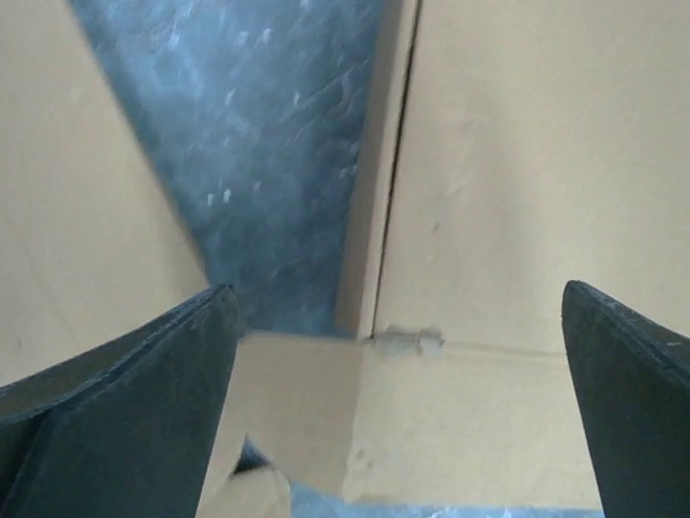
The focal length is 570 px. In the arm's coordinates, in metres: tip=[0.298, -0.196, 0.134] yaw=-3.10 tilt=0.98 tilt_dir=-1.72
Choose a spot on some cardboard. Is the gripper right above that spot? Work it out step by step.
Cardboard: at (19, 251)
Where the gripper would land: (344, 288)
Offset right in the image ≈ -0.123 m
Offset up in the image ≈ 0.015 m
Image right, in the arm's axes = (cos(yaw), sin(yaw)) = (cos(-3.10), sin(-3.10)) = (-0.999, -0.042)
Image up, in the arm's axes = (-sin(yaw), cos(yaw)) = (0.042, -0.999)
Move = offset right × image right + offset up × image up = -0.123 × (-0.999, -0.042) + 0.015 × (0.042, -0.999) = (0.124, -0.010) m
New position = tip + move = (0.298, -0.196) + (0.124, -0.010) = (0.422, -0.206) m
Length of the move = √(0.124² + (-0.010)²) = 0.124 m
Lined up (within 0.02 m)? 0.124 ≥ 0.02, so no
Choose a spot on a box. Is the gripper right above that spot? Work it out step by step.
Box: at (623, 140)
Where the gripper would land: (344, 288)
Offset right in the image ≈ 0.120 m
Offset up in the image ≈ 0.063 m
Image right, in the arm's axes = (cos(yaw), sin(yaw)) = (cos(-3.10), sin(-3.10)) = (-0.999, -0.042)
Image up, in the arm's axes = (-sin(yaw), cos(yaw)) = (0.042, -0.999)
Move = offset right × image right + offset up × image up = 0.120 × (-0.999, -0.042) + 0.063 × (0.042, -0.999) = (-0.117, -0.068) m
New position = tip + move = (0.298, -0.196) + (-0.117, -0.068) = (0.181, -0.264) m
Length of the move = √((-0.117)² + (-0.068)²) = 0.135 m
Lined up (within 0.02 m)? 0.135 ≥ 0.02, so no
